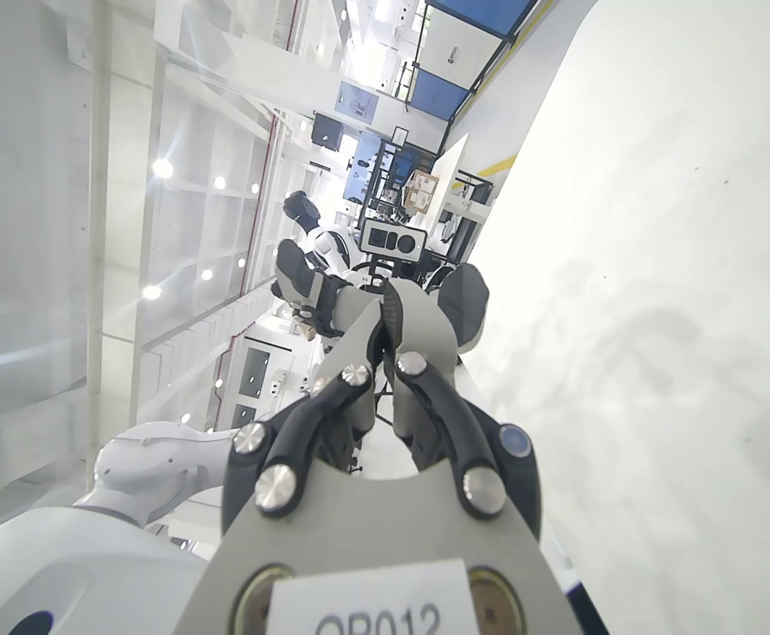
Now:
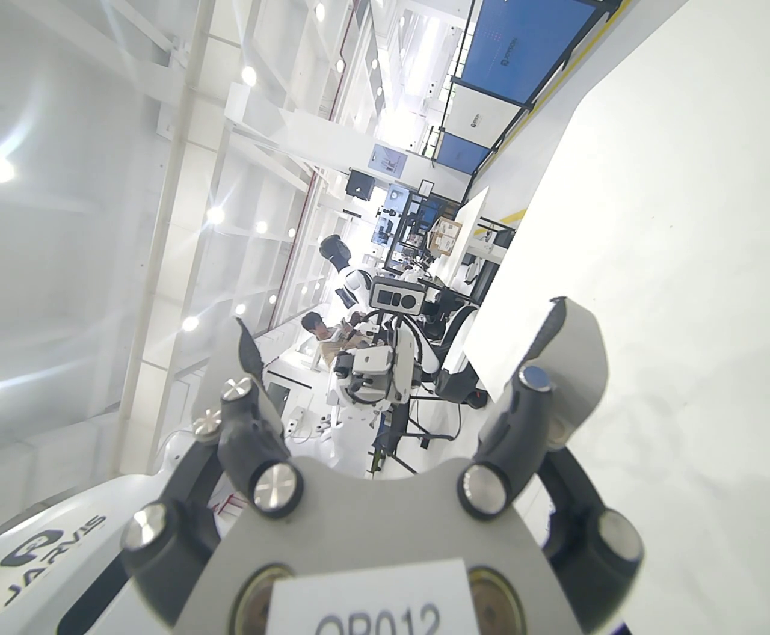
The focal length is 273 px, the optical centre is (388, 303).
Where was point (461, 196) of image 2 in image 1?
[437, 146]
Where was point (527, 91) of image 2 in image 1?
[510, 20]
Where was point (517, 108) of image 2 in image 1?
[498, 41]
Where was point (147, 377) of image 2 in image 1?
[112, 351]
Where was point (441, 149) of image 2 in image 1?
[415, 90]
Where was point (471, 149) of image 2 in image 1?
[448, 90]
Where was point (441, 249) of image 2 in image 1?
[417, 207]
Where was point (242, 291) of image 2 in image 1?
[206, 255]
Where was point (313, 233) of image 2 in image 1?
[279, 188]
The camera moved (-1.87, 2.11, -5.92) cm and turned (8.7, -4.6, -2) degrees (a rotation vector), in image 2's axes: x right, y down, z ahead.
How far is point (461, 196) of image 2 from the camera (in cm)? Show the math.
Match in image 1: (437, 146)
Lens distortion: small
Corrected for the turn = (437, 146) rotated by (-8.7, 4.6, 2) degrees = (460, 197)
Shift in x = 460 - 461 = -1 px, too small to triangulate
Depth ≈ 521.3 cm
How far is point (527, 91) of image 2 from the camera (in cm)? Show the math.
Match in image 1: (510, 20)
Lens distortion: small
Corrected for the turn = (510, 20) rotated by (-8.7, 4.6, 2) degrees = (528, 91)
Shift in x = 528 - 527 = 1 px, too small to triangulate
Depth ≈ 314.1 cm
